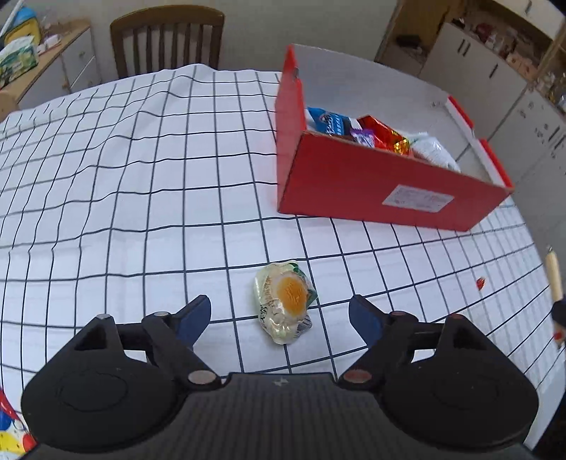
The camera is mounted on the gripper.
<question>Say how far the blue wrapper seen at (x=331, y=120) is from point (x=192, y=37). (Unit: centimetres)</question>
<answer>83.0 cm</answer>
<question>how far apart the tiny red scrap seen at (x=480, y=282) and point (x=281, y=392)
(Unit: centimetres)</question>
<answer>34.0 cm</answer>
<question>Would you say the tiny red scrap seen at (x=480, y=282) is behind the snack packet seen at (x=285, y=301), depth-wise, from the camera's view?</question>
<answer>Yes</answer>
